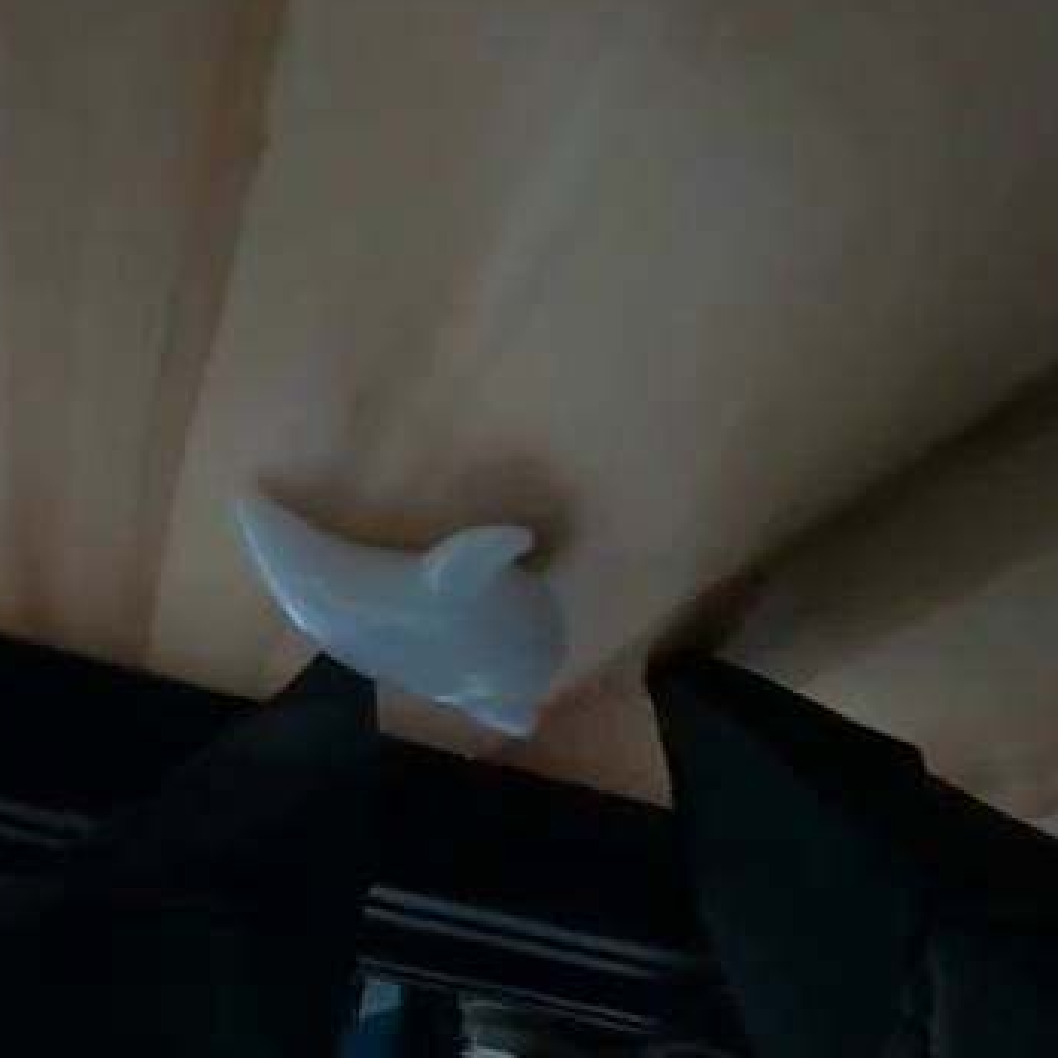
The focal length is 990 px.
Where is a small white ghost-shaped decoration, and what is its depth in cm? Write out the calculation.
Pixel: (436, 621)
Edge pixels: (238, 513), (563, 652)
Size in the image = √((563 − 238)² + (652 − 513)²) = 353 px
Physical size ≈ 3.4 cm
Depth = focal length × physical size ÷ size in the image = 990 × 3.4 ÷ 353 = 9.5 cm
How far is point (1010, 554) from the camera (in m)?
0.077
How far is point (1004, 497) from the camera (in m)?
0.071
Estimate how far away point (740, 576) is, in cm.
8.4
